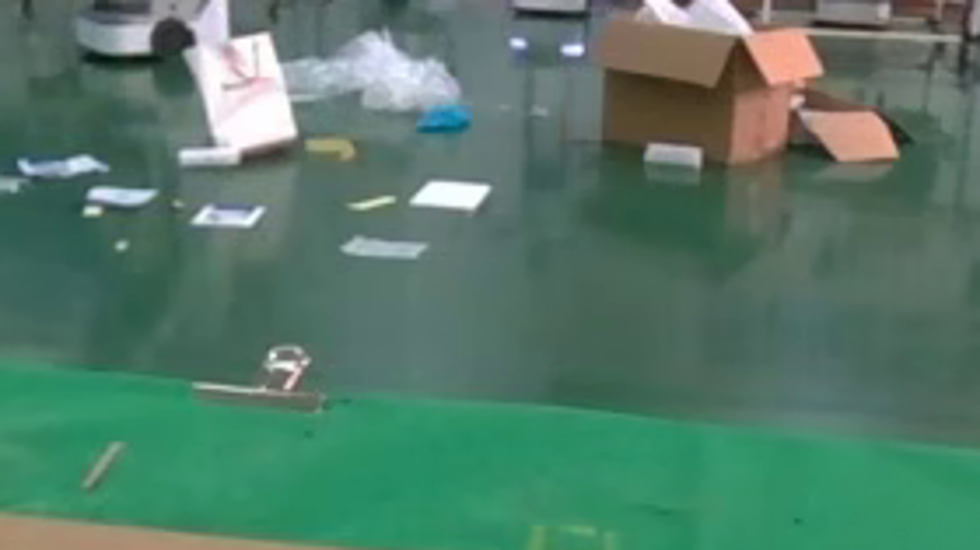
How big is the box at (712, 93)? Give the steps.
True span: about 56.3 cm
Opposite edges: (606, 85), (791, 100)
Span in pixels = sqrt((791 - 606)^2 + (100 - 85)^2) = 186 px
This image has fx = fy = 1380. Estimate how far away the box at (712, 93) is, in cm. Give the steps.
Distance from the camera = focal length * true span / span in pixels = 1380 * 56.3 / 186 = 417.7 cm
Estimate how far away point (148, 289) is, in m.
3.02
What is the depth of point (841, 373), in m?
2.84
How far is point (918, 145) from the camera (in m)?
4.38
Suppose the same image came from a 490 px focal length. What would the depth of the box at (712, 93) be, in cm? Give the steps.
Distance from the camera = focal length * true span / span in pixels = 490 * 56.3 / 186 = 148.3 cm
